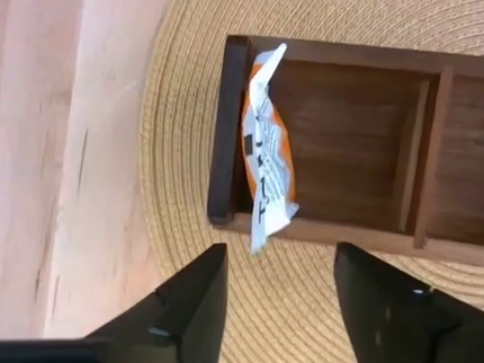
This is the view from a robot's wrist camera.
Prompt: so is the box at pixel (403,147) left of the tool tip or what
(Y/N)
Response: N

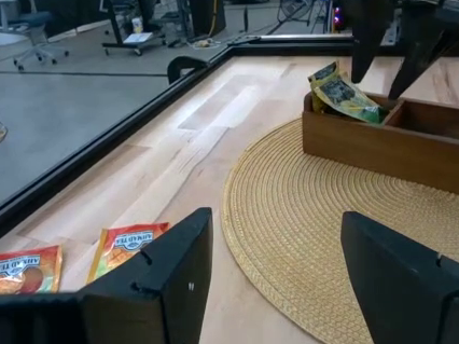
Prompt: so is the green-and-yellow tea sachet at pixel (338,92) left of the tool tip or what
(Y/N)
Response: N

